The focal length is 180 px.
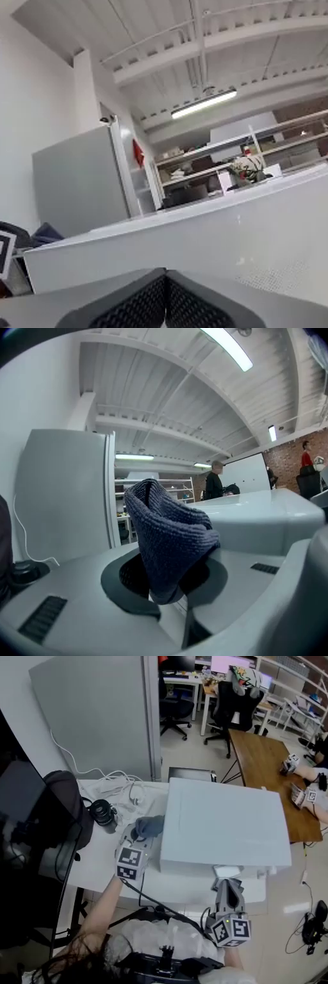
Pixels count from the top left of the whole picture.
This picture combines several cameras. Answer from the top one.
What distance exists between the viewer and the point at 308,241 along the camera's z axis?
0.110 m

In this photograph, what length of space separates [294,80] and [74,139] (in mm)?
4337

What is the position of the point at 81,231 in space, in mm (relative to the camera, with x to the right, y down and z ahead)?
(-408, 326, 799)

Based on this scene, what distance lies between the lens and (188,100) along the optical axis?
3.563 meters

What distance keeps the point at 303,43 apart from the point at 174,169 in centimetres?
346.0

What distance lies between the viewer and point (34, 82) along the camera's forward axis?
3.817 feet

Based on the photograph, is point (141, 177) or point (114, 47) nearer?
point (141, 177)

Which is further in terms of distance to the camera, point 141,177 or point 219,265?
point 141,177

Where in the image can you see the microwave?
(260,239)

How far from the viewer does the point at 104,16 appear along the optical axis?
1.493 metres

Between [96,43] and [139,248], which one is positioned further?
[96,43]

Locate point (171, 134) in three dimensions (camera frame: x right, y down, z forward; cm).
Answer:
(16.9, -64.3, 392.3)

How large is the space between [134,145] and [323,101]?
5087 mm

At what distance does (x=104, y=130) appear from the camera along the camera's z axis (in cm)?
87.1

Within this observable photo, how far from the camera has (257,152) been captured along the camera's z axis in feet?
10.150

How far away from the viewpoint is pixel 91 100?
5.320 ft

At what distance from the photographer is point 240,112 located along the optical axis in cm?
363.7

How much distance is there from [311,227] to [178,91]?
3.343m
